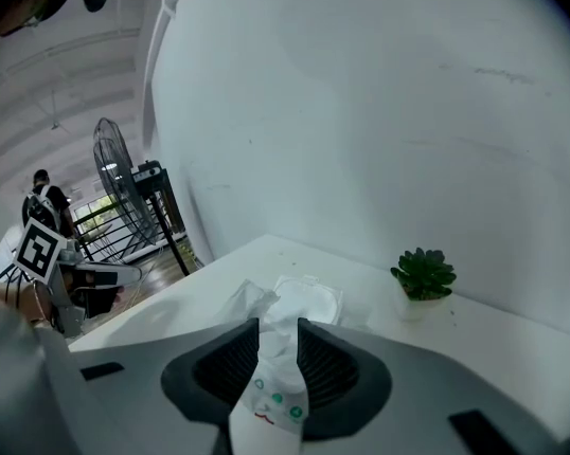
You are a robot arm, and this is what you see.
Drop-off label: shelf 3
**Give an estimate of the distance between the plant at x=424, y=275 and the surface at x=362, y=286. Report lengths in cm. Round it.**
About 10 cm

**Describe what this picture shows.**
A gripper reaches over a white table holding a crumpled plastic bag, a clear container and a small potted plant, with a large fan and a person in the background.

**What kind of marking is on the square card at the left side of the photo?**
A black-and-white blocky marker pattern

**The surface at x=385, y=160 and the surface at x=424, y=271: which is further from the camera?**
The surface at x=385, y=160

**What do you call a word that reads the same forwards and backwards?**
A palindrome

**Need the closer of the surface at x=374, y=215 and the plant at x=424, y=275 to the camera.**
The plant at x=424, y=275

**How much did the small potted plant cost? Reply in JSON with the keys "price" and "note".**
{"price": null, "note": "The photo can't tell what the plant cost."}

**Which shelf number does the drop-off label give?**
The label gives shelf 3.

